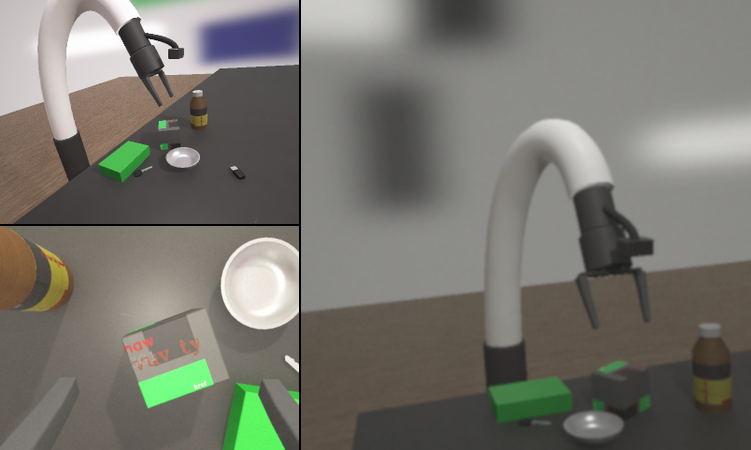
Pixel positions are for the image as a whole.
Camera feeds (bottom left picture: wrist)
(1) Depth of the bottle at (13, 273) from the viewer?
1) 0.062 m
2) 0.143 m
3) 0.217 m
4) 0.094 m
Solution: 2
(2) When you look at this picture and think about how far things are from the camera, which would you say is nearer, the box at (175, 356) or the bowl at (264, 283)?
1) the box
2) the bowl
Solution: 1
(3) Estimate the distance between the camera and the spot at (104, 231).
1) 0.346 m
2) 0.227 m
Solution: 2
